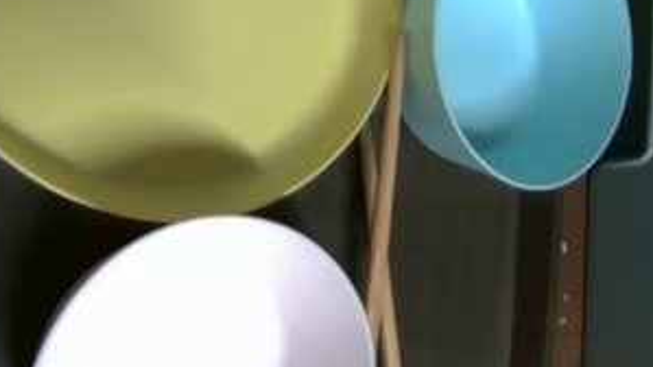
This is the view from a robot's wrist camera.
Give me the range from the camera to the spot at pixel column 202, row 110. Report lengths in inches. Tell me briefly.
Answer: Estimated at 10.3 in.
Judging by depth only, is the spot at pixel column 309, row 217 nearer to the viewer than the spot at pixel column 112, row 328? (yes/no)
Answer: no
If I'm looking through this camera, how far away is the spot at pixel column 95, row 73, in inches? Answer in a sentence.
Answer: That's 9.4 in.
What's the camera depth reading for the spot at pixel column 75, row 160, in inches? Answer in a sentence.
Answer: It's 9.2 in away.
